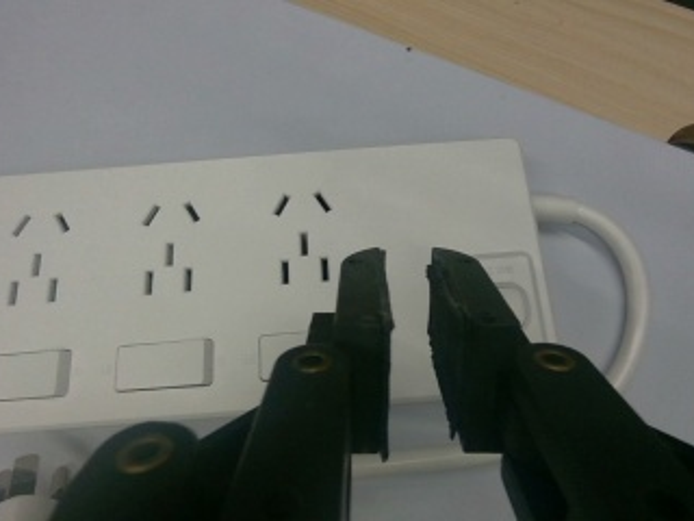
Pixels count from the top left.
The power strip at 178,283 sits 15.2 cm from the camera.
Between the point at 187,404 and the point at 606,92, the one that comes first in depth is the point at 187,404.
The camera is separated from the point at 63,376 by 14.4 cm.
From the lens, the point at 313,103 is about 19.8 cm away.
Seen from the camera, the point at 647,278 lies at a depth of 16.1 cm.
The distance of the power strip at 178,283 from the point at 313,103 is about 9.5 cm.
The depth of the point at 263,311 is 14.7 cm.
